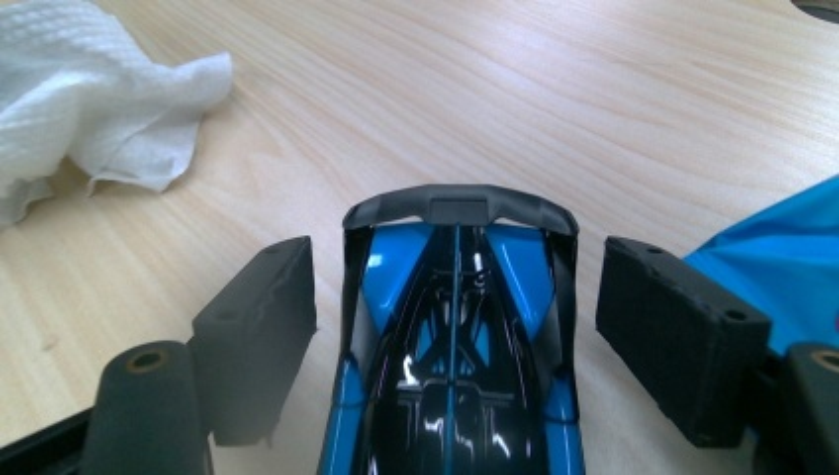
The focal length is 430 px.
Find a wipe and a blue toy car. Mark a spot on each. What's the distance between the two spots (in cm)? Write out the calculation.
Wipe: at (99, 107), depth: about 17.2 cm
Blue toy car: at (456, 392), depth: about 8.6 cm
Difference in the image plane: about 16.0 cm
Depth difference = 17.2 - 8.6 = 8.6 cm
Distance = sqrt(difference in the image plane^2 + depth difference^2) = sqrt(16.0^2 + 8.6^2) = 18.2 cm
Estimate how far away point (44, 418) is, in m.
0.137
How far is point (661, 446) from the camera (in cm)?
11.9
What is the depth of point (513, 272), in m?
0.097
